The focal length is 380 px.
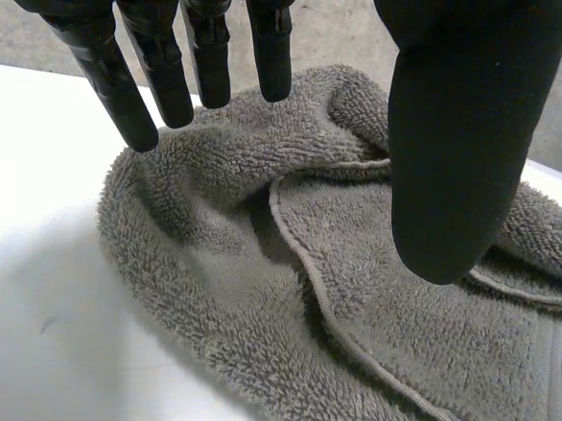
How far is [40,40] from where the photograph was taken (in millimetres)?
512

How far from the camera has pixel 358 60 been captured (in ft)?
2.242

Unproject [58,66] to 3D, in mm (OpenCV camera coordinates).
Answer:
(-319, -207, 533)

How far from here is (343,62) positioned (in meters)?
0.676

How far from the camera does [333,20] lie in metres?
0.634

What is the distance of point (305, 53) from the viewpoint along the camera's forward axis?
2.114 feet

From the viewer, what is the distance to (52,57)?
525mm

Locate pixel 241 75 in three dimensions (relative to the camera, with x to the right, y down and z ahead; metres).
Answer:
(-0.067, -0.226, 0.626)

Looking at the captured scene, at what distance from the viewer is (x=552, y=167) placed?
101.0 centimetres

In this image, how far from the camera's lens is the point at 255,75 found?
2.077 feet

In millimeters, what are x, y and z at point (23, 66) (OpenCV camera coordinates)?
(-360, -201, 518)

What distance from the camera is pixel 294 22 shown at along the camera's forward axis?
614 mm
